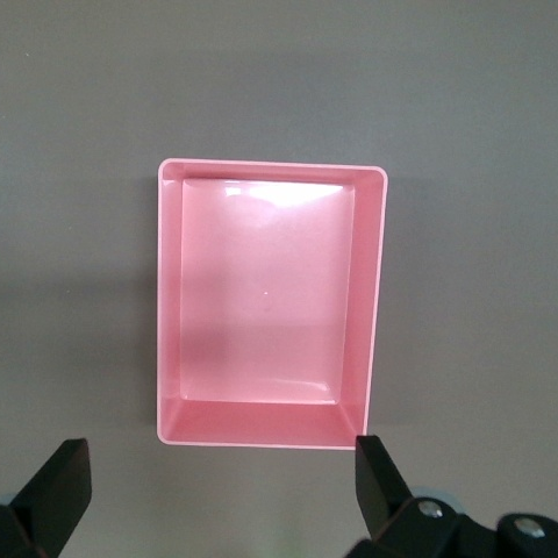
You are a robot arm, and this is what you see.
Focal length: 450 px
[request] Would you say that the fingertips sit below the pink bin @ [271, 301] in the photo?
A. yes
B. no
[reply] A. yes
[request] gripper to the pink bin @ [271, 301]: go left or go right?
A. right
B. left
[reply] A. right
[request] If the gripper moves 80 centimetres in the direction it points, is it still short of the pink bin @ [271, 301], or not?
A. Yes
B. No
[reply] B. No
